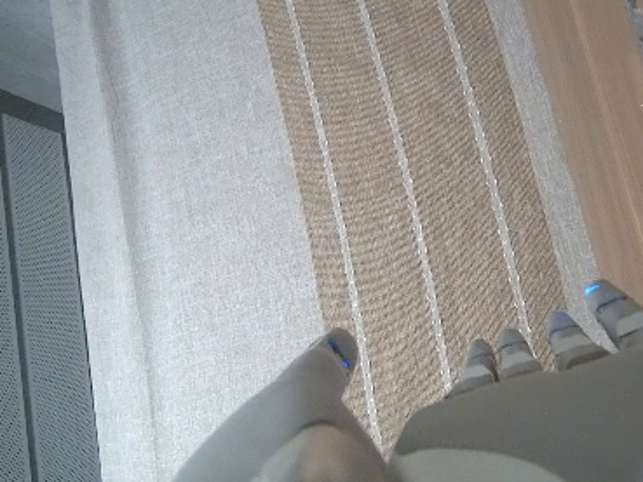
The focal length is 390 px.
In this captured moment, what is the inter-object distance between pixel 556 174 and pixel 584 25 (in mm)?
173

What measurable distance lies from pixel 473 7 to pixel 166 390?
665 mm

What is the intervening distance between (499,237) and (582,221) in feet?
0.317

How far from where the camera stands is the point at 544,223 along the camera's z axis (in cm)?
42.4

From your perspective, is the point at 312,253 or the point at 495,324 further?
the point at 312,253

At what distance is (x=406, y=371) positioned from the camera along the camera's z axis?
467 millimetres

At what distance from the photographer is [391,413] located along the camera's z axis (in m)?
0.467

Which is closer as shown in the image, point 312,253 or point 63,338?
point 312,253

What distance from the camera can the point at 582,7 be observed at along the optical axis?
294mm

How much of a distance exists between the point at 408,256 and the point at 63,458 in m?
1.291

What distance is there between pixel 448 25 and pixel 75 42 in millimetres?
675

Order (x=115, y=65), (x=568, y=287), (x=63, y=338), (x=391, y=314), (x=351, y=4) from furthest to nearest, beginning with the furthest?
(x=63, y=338) > (x=115, y=65) > (x=351, y=4) > (x=391, y=314) > (x=568, y=287)

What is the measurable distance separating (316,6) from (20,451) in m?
1.313

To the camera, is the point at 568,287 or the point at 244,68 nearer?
the point at 568,287

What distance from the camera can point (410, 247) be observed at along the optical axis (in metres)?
0.492

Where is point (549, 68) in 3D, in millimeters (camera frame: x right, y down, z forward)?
(261, -182, 415)

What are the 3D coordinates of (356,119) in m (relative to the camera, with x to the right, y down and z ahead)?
(0.053, -0.154, 0.556)

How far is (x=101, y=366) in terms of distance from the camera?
695 millimetres

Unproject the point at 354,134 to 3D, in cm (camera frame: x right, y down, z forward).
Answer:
(5.1, -13.4, 55.3)

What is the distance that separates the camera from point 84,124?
79.4cm

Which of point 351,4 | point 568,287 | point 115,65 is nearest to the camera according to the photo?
point 568,287

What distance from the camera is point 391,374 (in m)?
0.475

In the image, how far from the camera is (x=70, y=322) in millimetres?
1383
